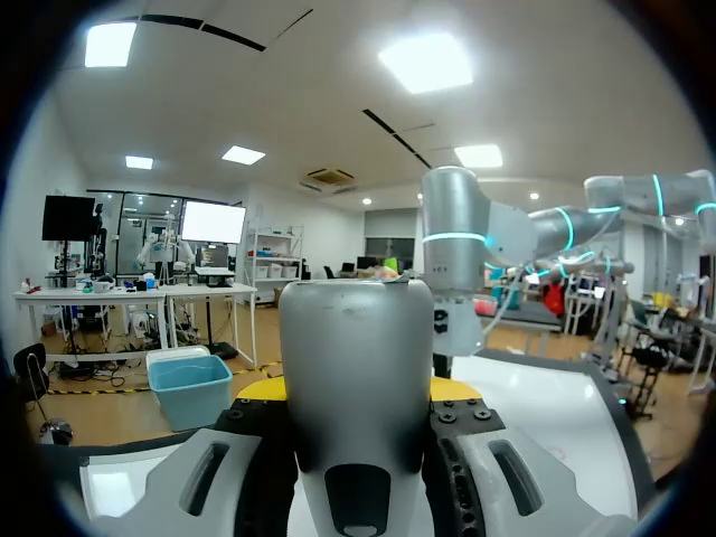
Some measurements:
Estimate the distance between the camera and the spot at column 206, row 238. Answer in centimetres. 180 cm.
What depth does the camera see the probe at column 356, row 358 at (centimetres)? 6 cm.
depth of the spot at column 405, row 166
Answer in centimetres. 344 cm.
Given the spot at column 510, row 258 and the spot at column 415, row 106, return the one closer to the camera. The spot at column 510, row 258.
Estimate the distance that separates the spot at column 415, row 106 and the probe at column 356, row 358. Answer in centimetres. 258 cm.
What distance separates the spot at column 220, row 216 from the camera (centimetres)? 186 cm.
